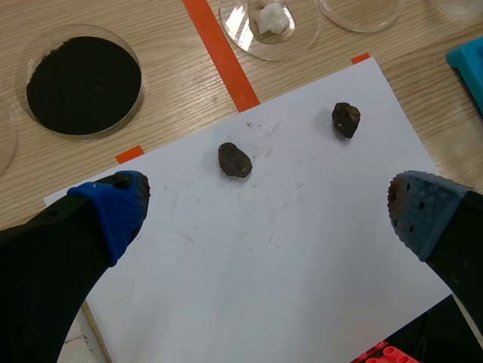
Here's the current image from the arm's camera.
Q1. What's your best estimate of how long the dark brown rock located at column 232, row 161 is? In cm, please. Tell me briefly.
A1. My estimate is 2.9 cm.

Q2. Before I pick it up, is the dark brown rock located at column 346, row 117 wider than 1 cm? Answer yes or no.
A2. yes

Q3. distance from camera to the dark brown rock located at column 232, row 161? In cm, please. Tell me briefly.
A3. Looks like 21.7 cm.

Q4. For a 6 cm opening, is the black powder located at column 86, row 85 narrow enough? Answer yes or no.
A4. no

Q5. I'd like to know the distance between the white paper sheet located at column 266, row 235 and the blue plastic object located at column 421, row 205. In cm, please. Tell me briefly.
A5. roughly 14.4 cm

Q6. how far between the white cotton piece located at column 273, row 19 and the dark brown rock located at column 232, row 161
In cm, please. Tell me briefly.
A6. That's roughly 13.0 cm.

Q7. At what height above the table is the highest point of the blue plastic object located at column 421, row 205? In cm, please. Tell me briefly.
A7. Its top is 15.6 cm up.

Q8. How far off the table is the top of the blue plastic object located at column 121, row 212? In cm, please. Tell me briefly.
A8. Its top is 14.1 cm up.

